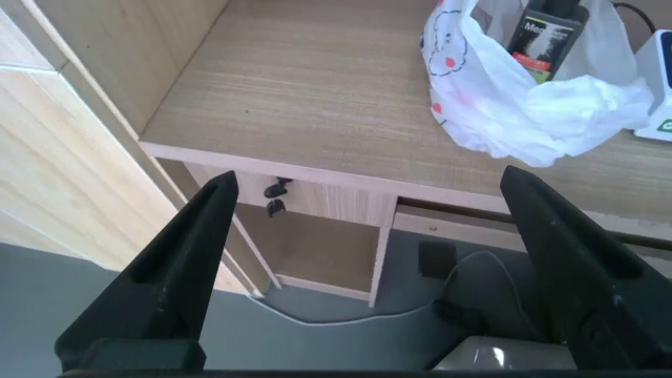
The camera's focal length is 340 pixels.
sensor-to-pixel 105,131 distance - 386 millimetres
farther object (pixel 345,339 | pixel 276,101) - Pixel 345,339
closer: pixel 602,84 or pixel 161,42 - Pixel 602,84
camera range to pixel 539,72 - 407 millimetres
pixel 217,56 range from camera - 491 millimetres
